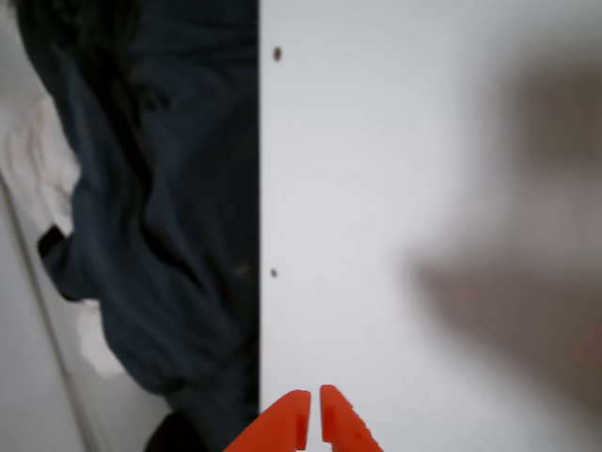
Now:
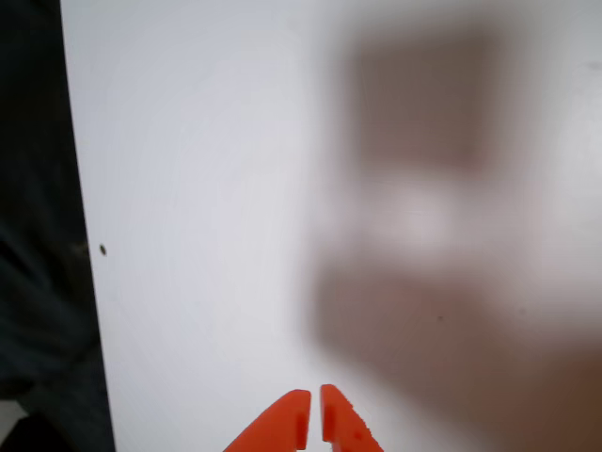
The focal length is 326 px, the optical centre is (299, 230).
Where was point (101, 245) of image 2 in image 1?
[272, 269]
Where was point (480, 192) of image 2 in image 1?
out of view
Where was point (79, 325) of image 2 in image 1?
[232, 336]
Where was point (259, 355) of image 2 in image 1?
[428, 384]
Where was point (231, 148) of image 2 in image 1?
[413, 190]
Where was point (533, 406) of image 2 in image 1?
out of view
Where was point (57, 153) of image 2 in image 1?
[232, 192]
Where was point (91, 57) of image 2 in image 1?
[284, 121]
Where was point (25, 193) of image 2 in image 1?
[206, 225]
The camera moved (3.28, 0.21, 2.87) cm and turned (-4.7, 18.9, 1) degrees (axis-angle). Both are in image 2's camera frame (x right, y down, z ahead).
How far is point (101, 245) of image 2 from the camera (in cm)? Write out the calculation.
In image 1: (272, 269)
Lens distortion: small
With the camera's turn undone = (272, 269) rotated by (4.7, -18.9, -1) degrees = (157, 246)
Parallax in x = 157 − 101 = 56 px
Pixels from centre = 157 − 299 = -142 px
Depth = (focal length × move right − pixels from centre × move ahead) / parallax = (326 × 3.28 − (-142) × 2.87) / 56 = (1069.28 − (-407.54)) / 56 = 1476.82 / 56 = 26.4 cm
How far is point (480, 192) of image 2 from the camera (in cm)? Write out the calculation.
In image 1: out of view, so can't triangulate
Depth ≈ 10.2 cm
